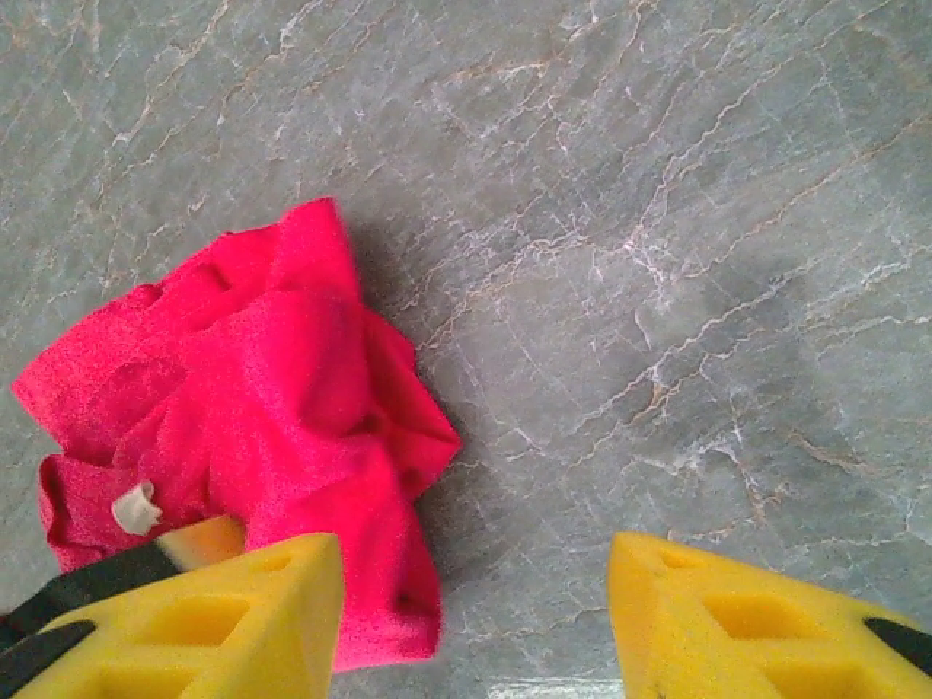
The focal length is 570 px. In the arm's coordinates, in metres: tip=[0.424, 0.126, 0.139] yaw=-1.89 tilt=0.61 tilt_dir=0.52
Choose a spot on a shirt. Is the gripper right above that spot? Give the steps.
Shirt: at (277, 393)
Where the gripper would land: (631, 428)
Offset right in the picture ≈ -0.099 m
Offset up in the picture ≈ 0.014 m
Picture right, in the arm's axes = (cos(yaw), sin(yaw)) = (cos(-1.89), sin(-1.89)) = (-0.314, -0.949)
Picture up, in the arm's axes = (-sin(yaw), cos(yaw)) = (0.949, -0.314)
Move = offset right × picture right + offset up × picture up = -0.099 × (-0.314, -0.949) + 0.014 × (0.949, -0.314) = (0.044, 0.090) m
Target = tip + move = (0.424, 0.126) + (0.044, 0.090) = (0.468, 0.216) m
Distance to move = √(0.044² + 0.090²) = 0.100 m
Lined up (within 0.02 m)? 0.100 ≥ 0.02, so no
